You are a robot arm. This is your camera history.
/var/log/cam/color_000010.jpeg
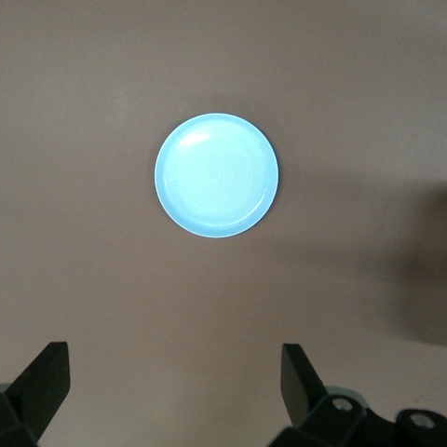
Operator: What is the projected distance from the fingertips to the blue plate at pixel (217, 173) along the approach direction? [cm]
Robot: 40.2 centimetres along the approach axis.
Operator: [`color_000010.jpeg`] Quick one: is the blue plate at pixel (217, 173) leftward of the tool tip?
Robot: no
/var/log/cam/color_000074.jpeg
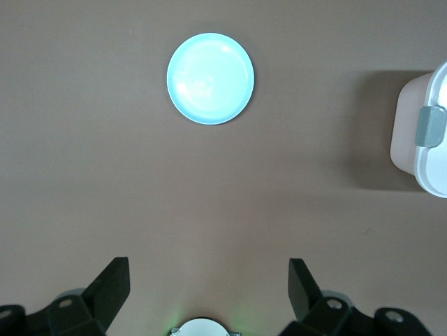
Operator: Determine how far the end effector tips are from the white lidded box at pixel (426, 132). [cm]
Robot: roughly 44.7 centimetres
